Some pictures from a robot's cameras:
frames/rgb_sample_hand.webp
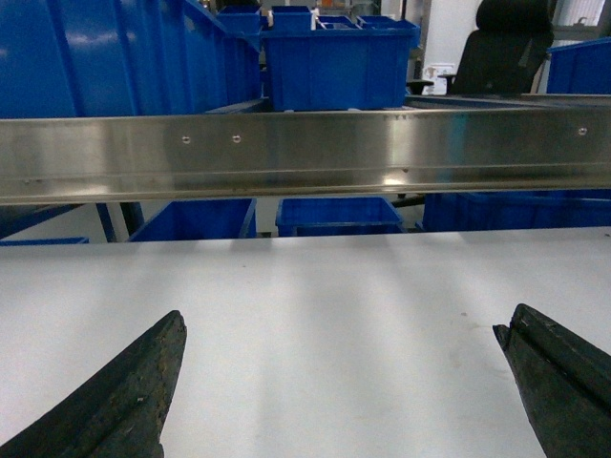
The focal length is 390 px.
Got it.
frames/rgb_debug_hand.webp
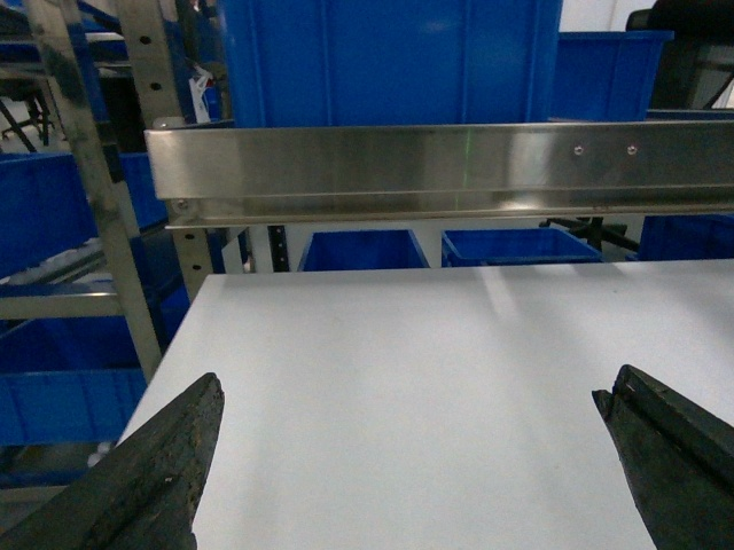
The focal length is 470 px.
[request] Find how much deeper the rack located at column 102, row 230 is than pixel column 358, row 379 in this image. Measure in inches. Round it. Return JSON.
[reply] {"result_in": 8}
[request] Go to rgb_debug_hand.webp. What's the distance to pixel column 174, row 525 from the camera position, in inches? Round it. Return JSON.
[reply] {"result_in": 3}
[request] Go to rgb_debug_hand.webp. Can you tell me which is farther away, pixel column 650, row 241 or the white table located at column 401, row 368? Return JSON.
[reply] {"result": "pixel column 650, row 241"}
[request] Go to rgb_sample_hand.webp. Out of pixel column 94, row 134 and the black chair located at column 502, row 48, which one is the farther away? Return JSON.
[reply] {"result": "black chair located at column 502, row 48"}
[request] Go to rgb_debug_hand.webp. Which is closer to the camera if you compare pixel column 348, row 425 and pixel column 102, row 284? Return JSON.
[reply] {"result": "pixel column 348, row 425"}
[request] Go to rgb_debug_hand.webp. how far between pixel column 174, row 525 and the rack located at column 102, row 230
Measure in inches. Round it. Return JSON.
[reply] {"result_in": 25}
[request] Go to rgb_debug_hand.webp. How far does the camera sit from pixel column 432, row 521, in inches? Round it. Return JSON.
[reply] {"result_in": 12}
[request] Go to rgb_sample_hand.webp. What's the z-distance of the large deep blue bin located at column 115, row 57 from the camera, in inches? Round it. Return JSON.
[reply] {"result_in": 16}
